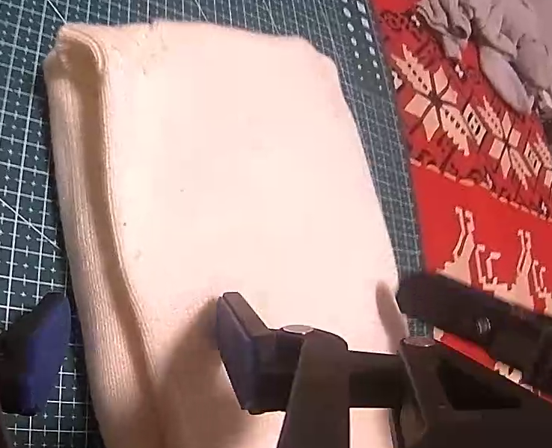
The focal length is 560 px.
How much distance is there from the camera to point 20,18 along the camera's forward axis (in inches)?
7.75

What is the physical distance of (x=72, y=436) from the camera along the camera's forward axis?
16.7 centimetres

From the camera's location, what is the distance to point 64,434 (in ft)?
0.545

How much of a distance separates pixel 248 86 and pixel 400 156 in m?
0.169

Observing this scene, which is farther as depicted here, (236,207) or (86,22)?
(86,22)

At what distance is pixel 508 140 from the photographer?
0.506m

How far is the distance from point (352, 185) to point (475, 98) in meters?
0.299

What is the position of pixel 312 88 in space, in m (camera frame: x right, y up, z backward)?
(0.017, 0.058, -0.238)

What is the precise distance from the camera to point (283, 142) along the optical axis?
0.216 m

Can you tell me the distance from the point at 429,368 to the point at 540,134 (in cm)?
57.9

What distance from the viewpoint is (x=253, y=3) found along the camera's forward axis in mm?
302

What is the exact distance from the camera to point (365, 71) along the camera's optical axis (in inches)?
14.04

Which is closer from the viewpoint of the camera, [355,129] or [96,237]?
[96,237]

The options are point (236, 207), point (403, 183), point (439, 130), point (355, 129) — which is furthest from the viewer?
point (439, 130)

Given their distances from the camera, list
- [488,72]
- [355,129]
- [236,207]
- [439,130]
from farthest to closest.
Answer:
[488,72] > [439,130] > [355,129] > [236,207]

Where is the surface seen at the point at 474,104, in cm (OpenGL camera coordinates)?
(18.3, 10.2, -47.2)

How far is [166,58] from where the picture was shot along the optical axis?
18.5cm

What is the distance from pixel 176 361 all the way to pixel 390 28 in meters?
0.338

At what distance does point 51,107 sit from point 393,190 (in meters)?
0.214

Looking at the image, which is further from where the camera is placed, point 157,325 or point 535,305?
point 535,305

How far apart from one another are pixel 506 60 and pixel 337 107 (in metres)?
0.364

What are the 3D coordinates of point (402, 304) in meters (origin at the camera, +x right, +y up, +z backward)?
(0.054, -0.034, -0.232)

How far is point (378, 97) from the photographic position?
35.8 centimetres
